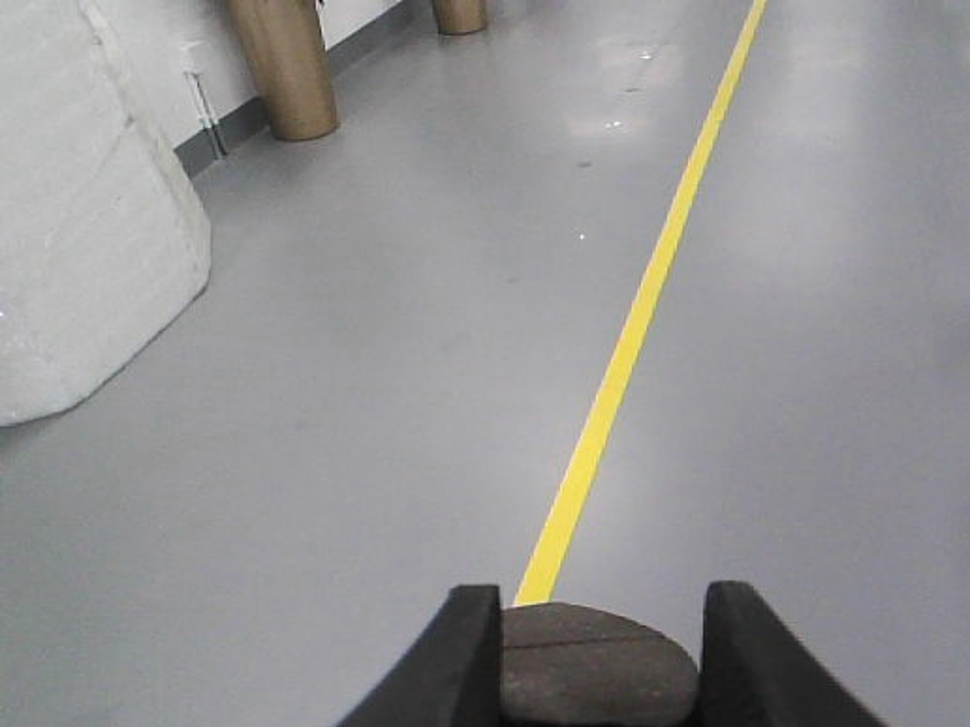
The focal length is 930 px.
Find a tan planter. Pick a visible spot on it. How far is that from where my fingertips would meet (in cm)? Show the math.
Where the fingertips would meet: at (599, 650), depth ~ 12.0 cm
Tan planter: at (277, 29), depth ~ 313.3 cm
Forward = object depth - fingertip depth = 313.3 - 12.0 = 301.3 cm
Right of the fingertips ~ -107.4 cm
Down from the fingertips ~ -133.7 cm
Distance = sqrt(forward**2 + right**2 + down**2) = sqrt(301.3**2 + (-107.4)**2 + (-133.7)**2) = 346.7 cm
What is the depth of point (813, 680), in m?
0.101
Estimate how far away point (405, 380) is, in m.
2.034
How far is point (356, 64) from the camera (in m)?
4.090
